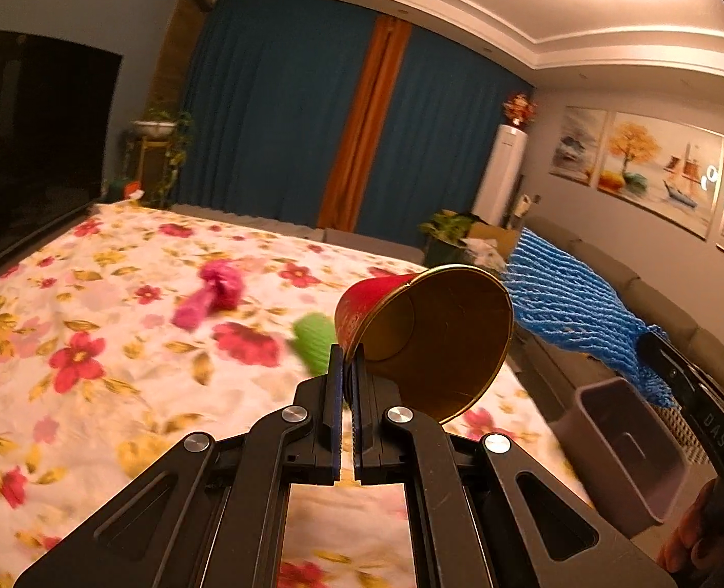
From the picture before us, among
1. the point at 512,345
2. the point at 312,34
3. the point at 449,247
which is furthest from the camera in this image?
the point at 312,34

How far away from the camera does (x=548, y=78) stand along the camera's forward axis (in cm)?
237.6

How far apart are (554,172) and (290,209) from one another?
279.6cm

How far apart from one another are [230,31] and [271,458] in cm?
353.0

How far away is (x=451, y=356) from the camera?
0.480 ft

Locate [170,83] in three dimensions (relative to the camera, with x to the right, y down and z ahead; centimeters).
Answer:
(-170.2, -186.6, 192.2)

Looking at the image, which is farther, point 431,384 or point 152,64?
point 152,64

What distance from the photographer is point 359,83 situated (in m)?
2.581

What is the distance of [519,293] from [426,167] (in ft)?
10.705

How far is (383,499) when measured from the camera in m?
0.211

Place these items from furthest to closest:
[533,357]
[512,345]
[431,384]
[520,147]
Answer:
1. [520,147]
2. [512,345]
3. [533,357]
4. [431,384]

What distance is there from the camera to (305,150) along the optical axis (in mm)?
2808

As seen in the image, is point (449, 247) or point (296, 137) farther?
point (296, 137)

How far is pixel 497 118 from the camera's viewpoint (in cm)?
291.8

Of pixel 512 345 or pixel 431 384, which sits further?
pixel 512 345

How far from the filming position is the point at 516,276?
17.6 cm

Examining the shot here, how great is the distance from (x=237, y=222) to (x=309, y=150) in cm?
99.4

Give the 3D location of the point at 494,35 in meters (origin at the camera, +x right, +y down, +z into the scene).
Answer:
(1.386, -2.560, 2.113)

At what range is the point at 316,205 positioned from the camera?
3.076 metres

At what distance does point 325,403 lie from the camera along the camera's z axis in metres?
0.085

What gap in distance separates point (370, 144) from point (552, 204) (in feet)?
6.443

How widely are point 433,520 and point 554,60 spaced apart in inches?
142.28

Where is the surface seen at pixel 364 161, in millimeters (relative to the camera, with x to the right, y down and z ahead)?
(34, -1333, 2957)
